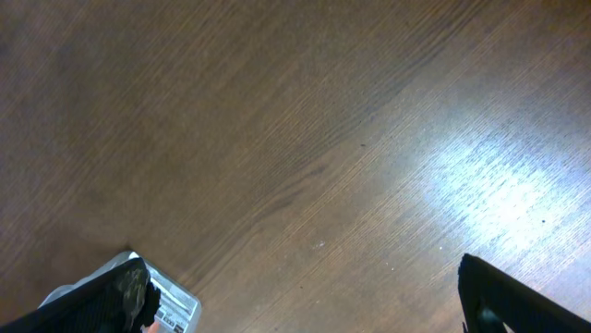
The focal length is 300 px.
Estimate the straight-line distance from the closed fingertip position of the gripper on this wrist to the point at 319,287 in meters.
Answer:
0.273

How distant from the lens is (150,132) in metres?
0.311

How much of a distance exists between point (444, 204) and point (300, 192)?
15.9 cm

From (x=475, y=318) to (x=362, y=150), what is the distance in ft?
0.796

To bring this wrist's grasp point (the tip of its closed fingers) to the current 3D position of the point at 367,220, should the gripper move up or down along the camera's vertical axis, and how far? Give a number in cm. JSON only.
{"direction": "down", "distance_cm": 2.6}

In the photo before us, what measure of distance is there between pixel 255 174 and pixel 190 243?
10.8 centimetres

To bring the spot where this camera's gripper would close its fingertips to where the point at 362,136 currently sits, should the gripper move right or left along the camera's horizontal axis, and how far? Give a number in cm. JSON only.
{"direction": "right", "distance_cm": 7.3}

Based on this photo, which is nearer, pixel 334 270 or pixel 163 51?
pixel 163 51

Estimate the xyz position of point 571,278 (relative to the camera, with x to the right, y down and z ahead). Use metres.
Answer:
(0.322, 0.131, 0.344)

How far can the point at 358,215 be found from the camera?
12.95 inches

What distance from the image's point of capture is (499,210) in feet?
1.080

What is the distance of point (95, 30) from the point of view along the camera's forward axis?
0.292 metres

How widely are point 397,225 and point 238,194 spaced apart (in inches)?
7.00

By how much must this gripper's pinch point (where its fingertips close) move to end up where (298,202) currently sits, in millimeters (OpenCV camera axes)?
(7, 5, 231)

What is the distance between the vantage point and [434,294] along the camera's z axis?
34.7 centimetres

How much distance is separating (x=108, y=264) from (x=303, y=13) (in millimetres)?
342

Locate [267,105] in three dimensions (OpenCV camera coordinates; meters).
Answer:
(-0.026, -0.061, 0.307)

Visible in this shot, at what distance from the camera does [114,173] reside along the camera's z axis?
31.8 centimetres

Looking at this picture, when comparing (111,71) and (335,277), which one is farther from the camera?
(335,277)

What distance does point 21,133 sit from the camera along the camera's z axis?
1.015 ft

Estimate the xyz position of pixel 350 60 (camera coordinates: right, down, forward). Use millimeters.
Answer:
(58, -105, 300)

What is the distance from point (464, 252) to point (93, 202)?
416 millimetres

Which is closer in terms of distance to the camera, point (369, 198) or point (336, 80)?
point (336, 80)

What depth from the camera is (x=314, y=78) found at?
302mm

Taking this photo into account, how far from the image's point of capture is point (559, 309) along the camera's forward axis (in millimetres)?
63
